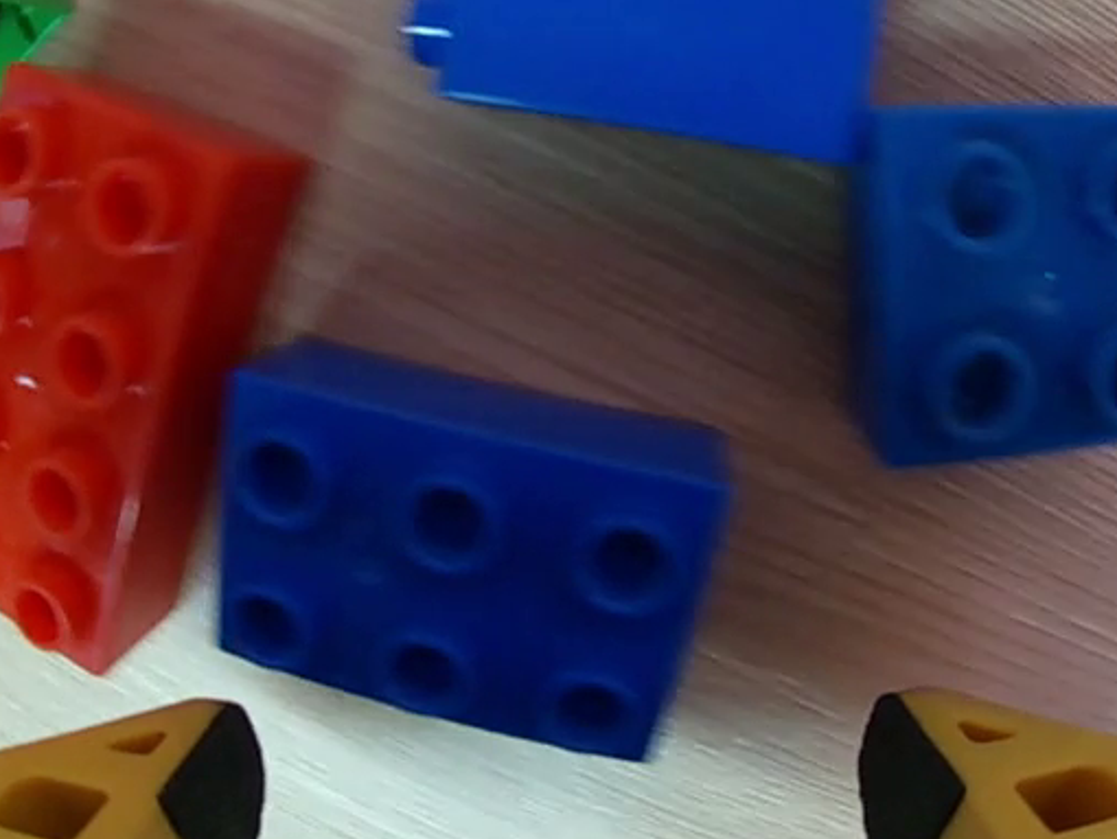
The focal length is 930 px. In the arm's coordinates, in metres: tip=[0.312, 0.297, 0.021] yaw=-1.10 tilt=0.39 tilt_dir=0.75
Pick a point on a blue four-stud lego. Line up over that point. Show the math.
Blue four-stud lego: at (1017, 281)
Where the gripper would land: (579, 692)
Offset right in the picture ~ 0.040 m
Offset up in the picture ~ 0.050 m
Picture right, in the arm's axes = (cos(yaw), sin(yaw)) = (cos(-1.10), sin(-1.10)) = (0.454, -0.891)
Picture up, in the arm's axes = (-sin(yaw), cos(yaw)) = (0.891, 0.454)
Move = offset right * picture right + offset up * picture up = 0.040 * (0.454, -0.891) + 0.050 * (0.891, 0.454) = (0.063, -0.013) m
New position = tip + move = (0.312, 0.297) + (0.063, -0.013) = (0.375, 0.284) m
Distance to move = sqrt(0.063**2 + (-0.013)**2) = 0.064 m
Lined up to begin with (within 0.02 m)? 0.064 >= 0.02, so no
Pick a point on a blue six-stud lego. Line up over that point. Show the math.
Blue six-stud lego: at (474, 548)
Where the gripper would land: (579, 692)
Offset right in the picture ~ -0.008 m
Offset up in the picture ~ 0.026 m
Picture right, in the arm's axes = (cos(yaw), sin(yaw)) = (cos(-1.10), sin(-1.10)) = (0.454, -0.891)
Picture up, in the arm's axes = (-sin(yaw), cos(yaw)) = (0.891, 0.454)
Move = offset right * picture right + offset up * picture up = -0.008 * (0.454, -0.891) + 0.026 * (0.891, 0.454) = (0.020, 0.019) m
New position = tip + move = (0.312, 0.297) + (0.020, 0.019) = (0.332, 0.316) m
Distance to move = sqrt(0.020**2 + 0.019**2) = 0.028 m
Lined up to begin with (within 0.02 m)? 0.028 >= 0.02, so no
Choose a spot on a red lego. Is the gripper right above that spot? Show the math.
Red lego: at (93, 362)
Where the gripper would land: (579, 692)
Offset right in the picture ~ -0.047 m
Offset up in the picture ~ 0.042 m
Picture right, in the arm's axes = (cos(yaw), sin(yaw)) = (cos(-1.10), sin(-1.10)) = (0.454, -0.891)
Picture up, in the arm's axes = (-sin(yaw), cos(yaw)) = (0.891, 0.454)
Move = offset right * picture right + offset up * picture up = -0.047 * (0.454, -0.891) + 0.042 * (0.891, 0.454) = (0.016, 0.061) m
New position = tip + move = (0.312, 0.297) + (0.016, 0.061) = (0.328, 0.358) m
Distance to move = sqrt(0.016**2 + 0.061**2) = 0.063 m
Lined up (within 0.02 m)? 0.063 >= 0.02, so no
